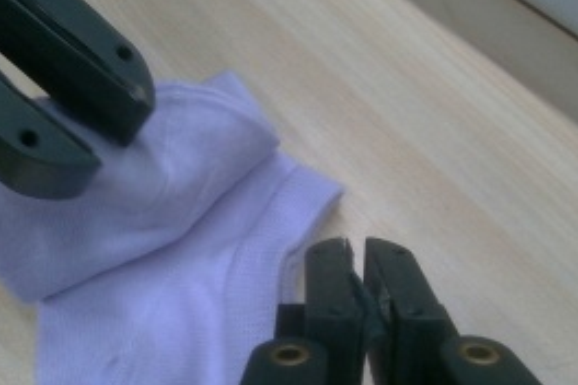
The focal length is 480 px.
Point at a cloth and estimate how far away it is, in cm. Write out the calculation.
Position in the image: (154, 261)
Endpoints: (28, 301), (328, 181)
Size in the image = sqrt((328 - 28)^2 + (301 - 181)^2) = 323 px
Actual size: about 9.1 cm
Distance from the camera = focal length * actual size / size in the image = 480 * 9.1 / 323 = 13.5 cm
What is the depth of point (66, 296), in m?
0.127
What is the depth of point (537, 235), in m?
0.143
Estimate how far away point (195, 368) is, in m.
0.112
